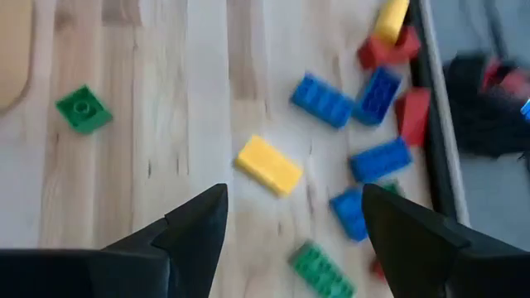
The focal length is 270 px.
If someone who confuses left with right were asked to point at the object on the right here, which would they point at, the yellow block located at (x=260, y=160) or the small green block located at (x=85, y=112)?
the small green block
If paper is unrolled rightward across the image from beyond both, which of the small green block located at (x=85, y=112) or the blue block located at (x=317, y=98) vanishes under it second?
the blue block
